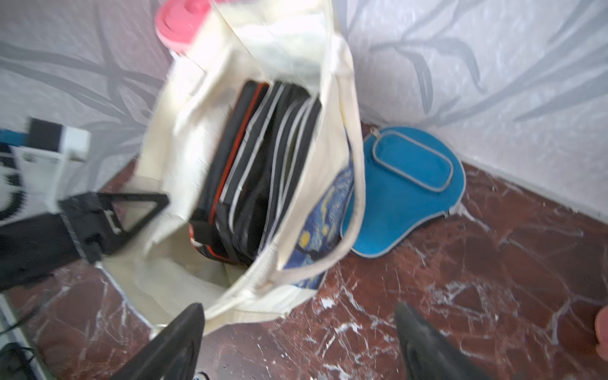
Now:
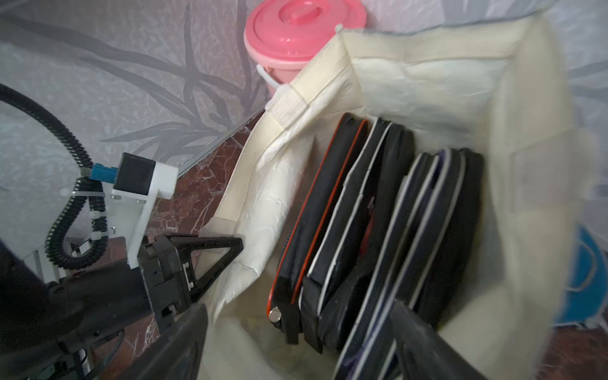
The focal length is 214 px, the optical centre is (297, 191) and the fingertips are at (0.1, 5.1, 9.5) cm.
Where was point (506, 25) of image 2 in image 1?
out of view
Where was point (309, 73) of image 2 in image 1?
[198, 44]
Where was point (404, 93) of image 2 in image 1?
[278, 51]
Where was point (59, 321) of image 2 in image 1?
out of view
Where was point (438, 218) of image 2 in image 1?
[308, 134]
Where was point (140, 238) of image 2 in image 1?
[56, 188]
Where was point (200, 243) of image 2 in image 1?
[122, 195]
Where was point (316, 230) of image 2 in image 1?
[225, 168]
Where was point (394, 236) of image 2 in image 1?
[281, 156]
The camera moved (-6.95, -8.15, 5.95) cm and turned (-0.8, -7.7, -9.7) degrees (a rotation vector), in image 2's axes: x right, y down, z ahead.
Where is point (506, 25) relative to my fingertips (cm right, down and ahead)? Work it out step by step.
In image 1: out of view, so can't triangulate
Depth by eye ≈ 14.7 cm
Right of the camera ≈ 14.4 cm
Down from the camera ≈ -10.7 cm
Offset = (right, down, depth) - fingertips = (14.4, -10.7, 14.7) - (0.1, 5.1, 9.5) = (14.3, -15.8, 5.2) cm
Between the fingers? no
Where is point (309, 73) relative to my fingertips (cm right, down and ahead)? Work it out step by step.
In image 1: (198, 44)
Lens distortion: small
Corrected for the turn = (198, 44) rotated by (0.8, 7.7, 9.7) degrees = (255, 34)
Shift in x = 255 - 309 = -54 px
Pixels from centre = 255 - 297 = -42 px
Depth = (focal length · move right - pixels from centre · move ahead) / shift = (214 · (-6.95) - (-42) · 5.95) / (-54) = (-1487.3 - (-249.9)) / (-54) = -1237.4 / (-54) = 22.9 cm
Right of the camera ≈ 1.3 cm
Down from the camera ≈ -11.7 cm
Offset = (right, down, depth) - fingertips = (1.3, -11.7, 22.9) - (0.1, 5.1, 9.5) = (1.2, -16.8, 13.4) cm
Between the fingers? no
